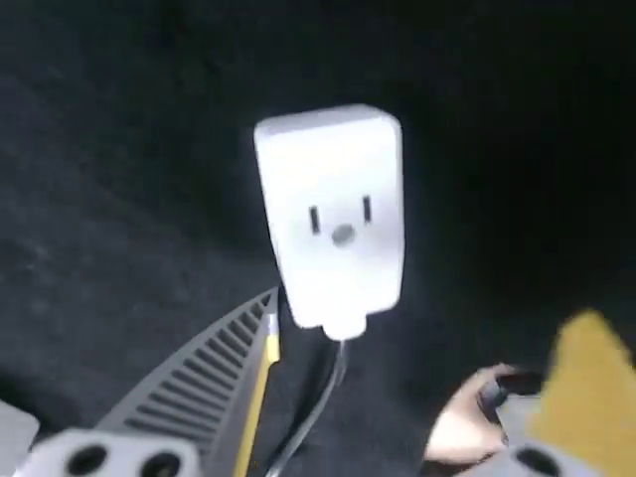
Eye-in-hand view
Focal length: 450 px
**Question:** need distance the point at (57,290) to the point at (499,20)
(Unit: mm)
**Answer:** 138 mm

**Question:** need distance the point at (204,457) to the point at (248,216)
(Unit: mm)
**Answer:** 64 mm

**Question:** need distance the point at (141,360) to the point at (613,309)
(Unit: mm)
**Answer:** 151 mm

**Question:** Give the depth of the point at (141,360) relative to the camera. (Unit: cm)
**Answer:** 14.8 cm

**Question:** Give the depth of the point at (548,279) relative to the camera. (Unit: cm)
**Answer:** 13.6 cm

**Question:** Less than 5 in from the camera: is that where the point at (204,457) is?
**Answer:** yes

